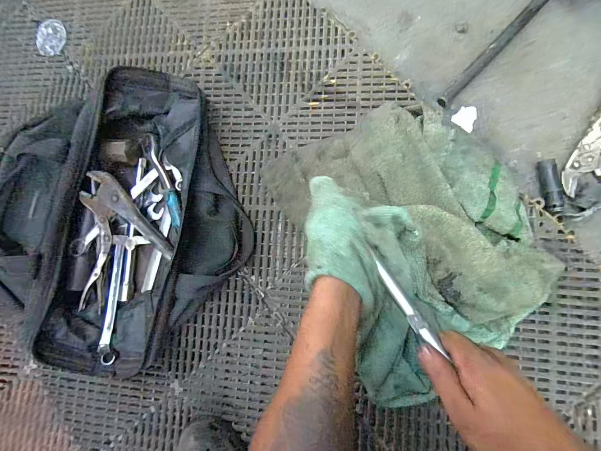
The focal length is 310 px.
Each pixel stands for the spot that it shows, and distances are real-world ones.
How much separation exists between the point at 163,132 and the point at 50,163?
16.6 centimetres

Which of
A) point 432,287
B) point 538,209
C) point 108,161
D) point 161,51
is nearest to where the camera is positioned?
point 432,287

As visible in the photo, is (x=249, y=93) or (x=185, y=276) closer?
(x=185, y=276)

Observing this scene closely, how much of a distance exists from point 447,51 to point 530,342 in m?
0.47

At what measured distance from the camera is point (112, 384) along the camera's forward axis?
0.53 metres

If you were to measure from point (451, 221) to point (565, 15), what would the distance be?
40.0cm

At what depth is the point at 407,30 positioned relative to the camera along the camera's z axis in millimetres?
538

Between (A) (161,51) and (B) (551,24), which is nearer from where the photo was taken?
(B) (551,24)

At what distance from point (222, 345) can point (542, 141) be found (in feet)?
1.95

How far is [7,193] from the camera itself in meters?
0.47

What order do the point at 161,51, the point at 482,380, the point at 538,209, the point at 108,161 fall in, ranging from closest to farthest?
the point at 482,380, the point at 538,209, the point at 108,161, the point at 161,51

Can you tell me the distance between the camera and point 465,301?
381 millimetres

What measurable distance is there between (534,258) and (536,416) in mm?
232

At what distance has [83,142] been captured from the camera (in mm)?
491

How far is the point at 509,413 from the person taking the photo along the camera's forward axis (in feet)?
0.76

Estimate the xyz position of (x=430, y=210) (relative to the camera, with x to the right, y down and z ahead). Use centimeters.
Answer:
(17.3, -2.0, 41.5)

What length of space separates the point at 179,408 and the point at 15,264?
33.9 centimetres

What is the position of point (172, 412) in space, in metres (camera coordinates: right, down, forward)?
(-0.213, 0.311, 0.519)

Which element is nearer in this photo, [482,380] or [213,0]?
[482,380]

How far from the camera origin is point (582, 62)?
47.8 centimetres

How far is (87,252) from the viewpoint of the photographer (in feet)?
1.69

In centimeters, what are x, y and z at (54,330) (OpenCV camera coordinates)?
(-37.7, 16.1, 48.0)

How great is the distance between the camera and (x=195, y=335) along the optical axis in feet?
1.72
